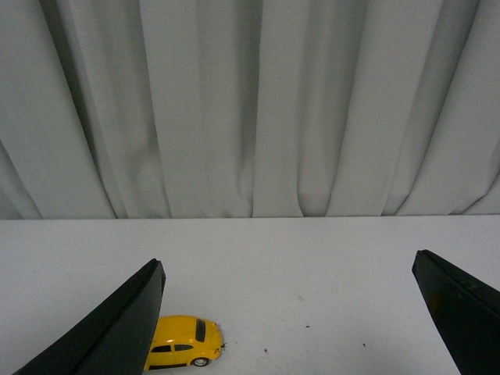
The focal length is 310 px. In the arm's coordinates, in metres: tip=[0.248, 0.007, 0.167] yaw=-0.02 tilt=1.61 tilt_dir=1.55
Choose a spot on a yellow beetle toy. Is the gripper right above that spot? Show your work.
Yellow beetle toy: at (181, 350)
Going straight down, the gripper lands: below the picture
Gap right in the picture ≈ -0.084 m
Gap up in the picture ≈ 0.125 m
Picture right, in the arm's axes = (cos(yaw), sin(yaw)) = (cos(-0.02), sin(-0.02)) = (1.000, -0.020)
Picture up, in the arm's axes = (-sin(yaw), cos(yaw)) = (0.020, 1.000)
Move = gap right * picture right + gap up * picture up = -0.084 * (1.000, -0.020) + 0.125 * (0.020, 1.000) = (-0.082, 0.127) m
New position = tip + move = (0.248, 0.007) + (-0.082, 0.127) = (0.166, 0.134) m
Distance to move = sqrt((-0.082)^2 + 0.127^2) = 0.151 m
Lined up (within 0.02 m)? 0.151 >= 0.02, so no
